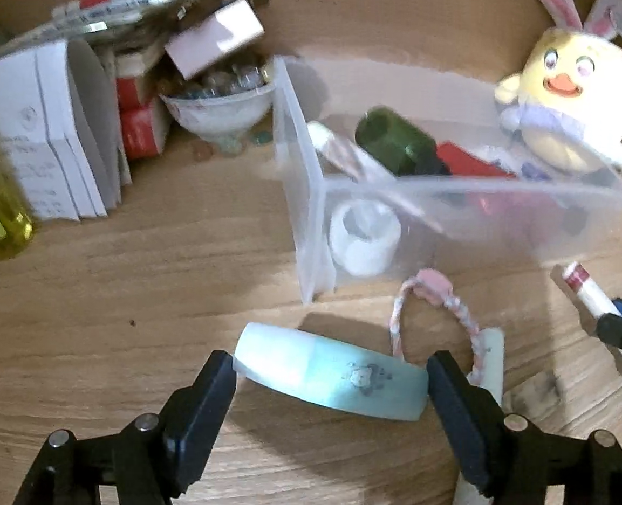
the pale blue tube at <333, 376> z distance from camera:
4.1 inches.
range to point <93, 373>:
5.4 inches.
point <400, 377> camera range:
4.1 inches.
